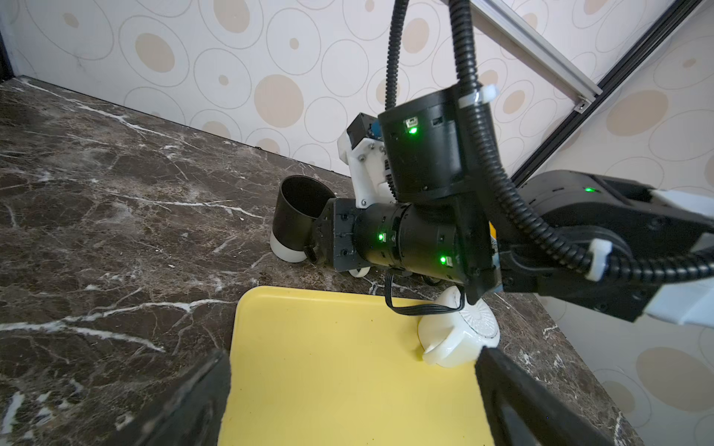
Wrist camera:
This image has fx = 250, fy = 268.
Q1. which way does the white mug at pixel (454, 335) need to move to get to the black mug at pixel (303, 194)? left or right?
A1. left

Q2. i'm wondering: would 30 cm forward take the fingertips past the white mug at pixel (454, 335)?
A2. yes

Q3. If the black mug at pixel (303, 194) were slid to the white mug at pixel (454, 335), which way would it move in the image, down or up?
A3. down

